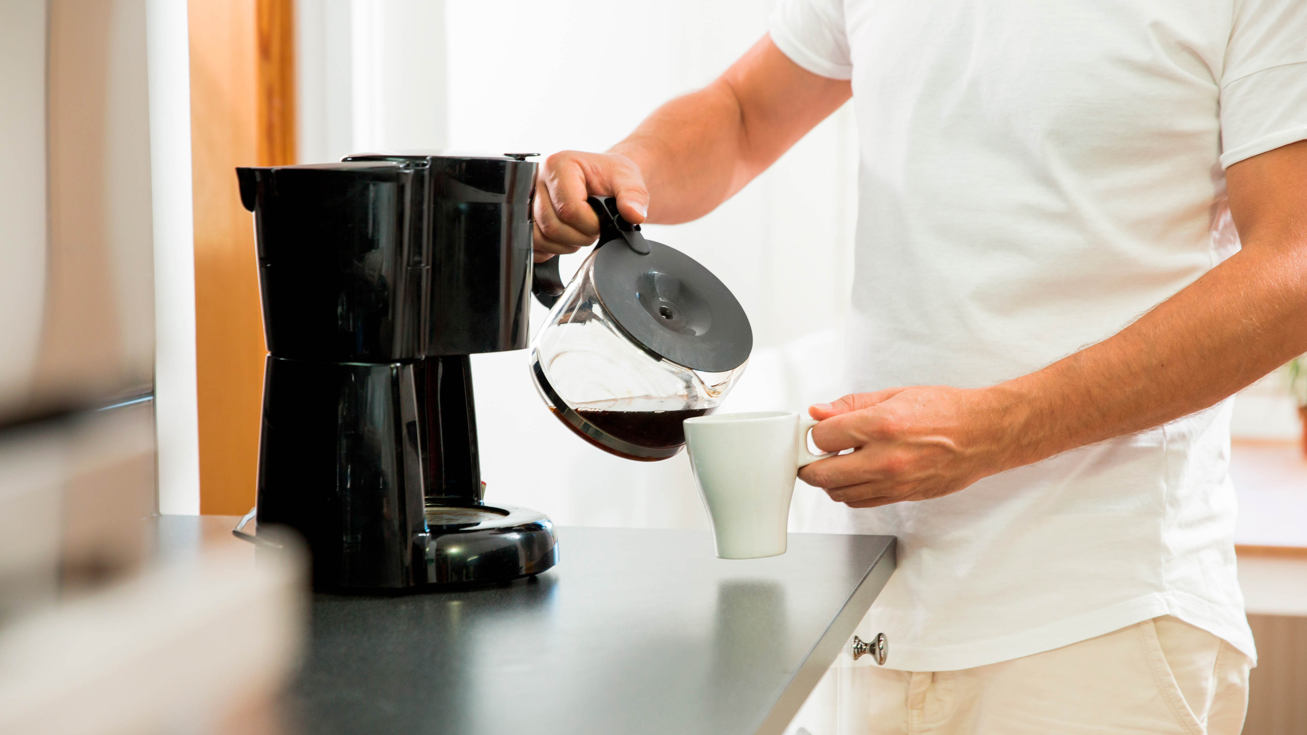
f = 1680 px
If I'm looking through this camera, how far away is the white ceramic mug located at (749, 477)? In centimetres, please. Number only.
118.0
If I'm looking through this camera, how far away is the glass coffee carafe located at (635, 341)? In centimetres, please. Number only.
114.3
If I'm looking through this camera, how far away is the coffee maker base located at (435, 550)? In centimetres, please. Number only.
118.2
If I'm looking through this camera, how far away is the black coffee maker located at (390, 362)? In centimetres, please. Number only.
117.1
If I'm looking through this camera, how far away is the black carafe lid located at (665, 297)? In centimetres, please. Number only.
121.1
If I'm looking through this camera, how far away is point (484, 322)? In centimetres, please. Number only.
122.7
